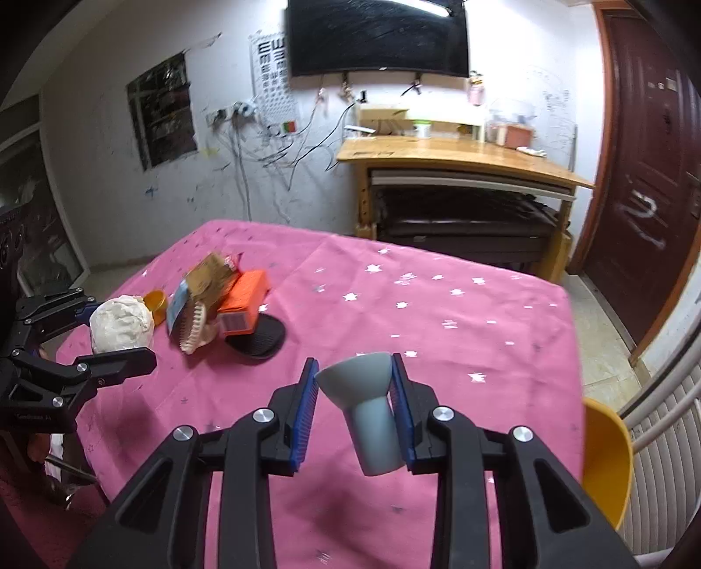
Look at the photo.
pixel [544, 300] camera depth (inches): 9.1
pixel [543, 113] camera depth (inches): 42.1
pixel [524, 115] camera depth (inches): 42.9
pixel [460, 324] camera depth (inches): 8.8
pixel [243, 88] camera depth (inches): 44.2
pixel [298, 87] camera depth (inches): 45.0
